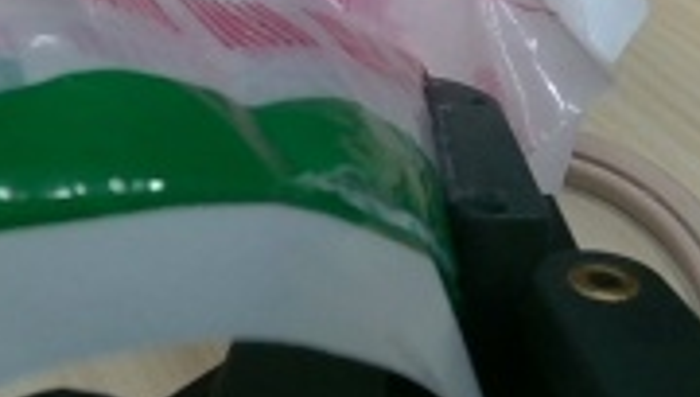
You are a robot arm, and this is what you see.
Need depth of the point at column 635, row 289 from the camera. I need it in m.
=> 0.074 m
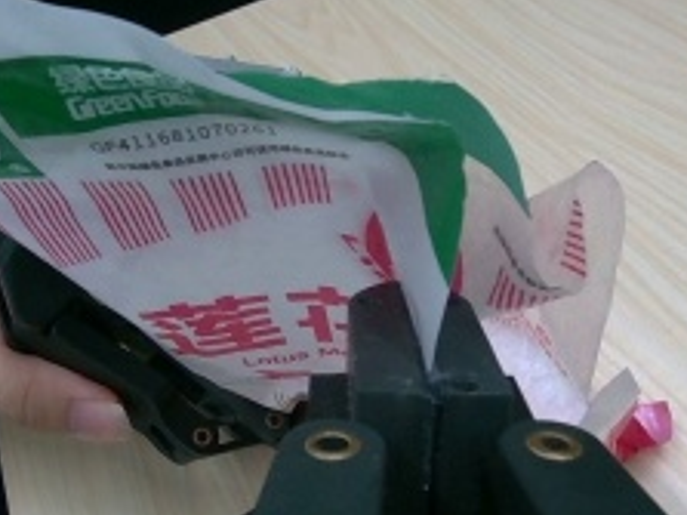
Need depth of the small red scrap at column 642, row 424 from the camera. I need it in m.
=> 0.217 m
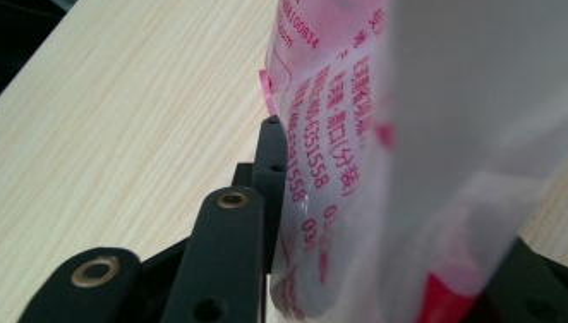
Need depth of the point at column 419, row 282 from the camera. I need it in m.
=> 0.062 m
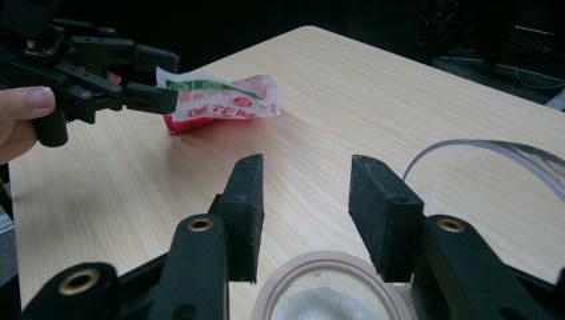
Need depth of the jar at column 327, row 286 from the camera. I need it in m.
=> 0.164 m
